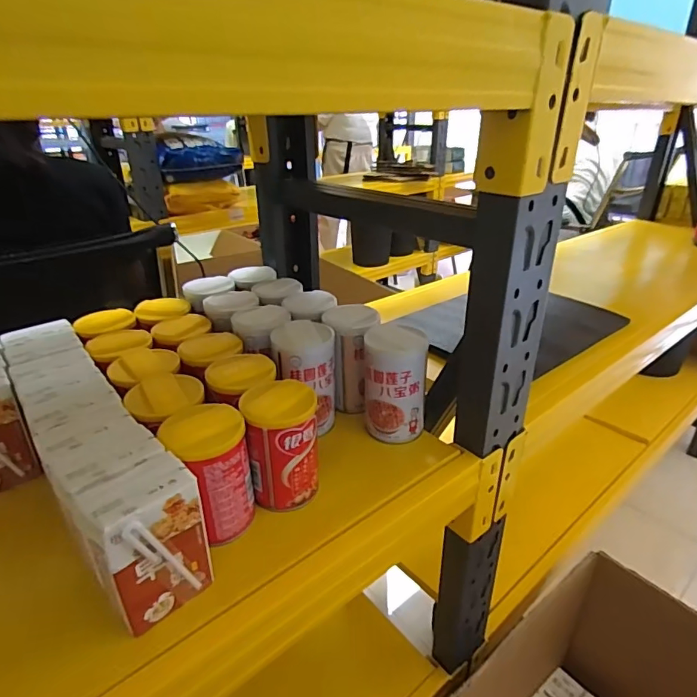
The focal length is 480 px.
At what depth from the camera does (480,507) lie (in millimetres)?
518

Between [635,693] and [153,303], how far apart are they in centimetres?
99.5

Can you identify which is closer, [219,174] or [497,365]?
[497,365]

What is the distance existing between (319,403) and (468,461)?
0.538ft

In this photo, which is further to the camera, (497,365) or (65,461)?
(497,365)

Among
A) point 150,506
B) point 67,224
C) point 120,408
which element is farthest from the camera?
point 67,224

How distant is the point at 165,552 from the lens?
1.046 feet

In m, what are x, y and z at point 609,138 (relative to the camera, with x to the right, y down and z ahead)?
(1.085, -0.872, 1.995)

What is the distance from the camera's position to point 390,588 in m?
1.654

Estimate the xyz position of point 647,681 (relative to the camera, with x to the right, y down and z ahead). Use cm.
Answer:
(49.5, 55.0, 78.3)

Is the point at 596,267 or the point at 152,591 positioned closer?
the point at 152,591

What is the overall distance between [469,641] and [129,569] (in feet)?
1.722

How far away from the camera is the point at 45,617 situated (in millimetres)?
543

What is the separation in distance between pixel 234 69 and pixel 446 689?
741mm

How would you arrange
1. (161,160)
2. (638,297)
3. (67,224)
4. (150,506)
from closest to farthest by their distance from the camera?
(150,506) → (67,224) → (161,160) → (638,297)

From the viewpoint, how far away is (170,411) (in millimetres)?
397

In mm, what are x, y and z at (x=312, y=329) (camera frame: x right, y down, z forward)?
(-38, -20, 504)

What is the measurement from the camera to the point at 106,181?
947mm

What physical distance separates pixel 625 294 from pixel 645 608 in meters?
1.155

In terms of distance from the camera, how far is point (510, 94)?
32.8 cm

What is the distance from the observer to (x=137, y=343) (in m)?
0.508

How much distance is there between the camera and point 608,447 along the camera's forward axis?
1.042 metres

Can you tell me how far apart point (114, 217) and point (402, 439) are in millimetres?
807
